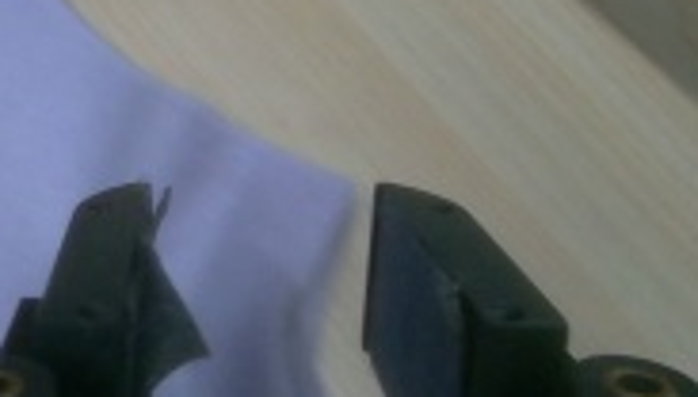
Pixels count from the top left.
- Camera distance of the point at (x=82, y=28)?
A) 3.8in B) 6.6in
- B
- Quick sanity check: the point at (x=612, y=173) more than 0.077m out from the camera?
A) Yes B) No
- A
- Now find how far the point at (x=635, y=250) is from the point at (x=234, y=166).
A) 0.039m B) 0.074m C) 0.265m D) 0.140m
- B
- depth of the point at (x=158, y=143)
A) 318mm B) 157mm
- B
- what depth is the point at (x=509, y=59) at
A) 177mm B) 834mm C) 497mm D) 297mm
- A
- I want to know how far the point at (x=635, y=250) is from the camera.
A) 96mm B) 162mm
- B
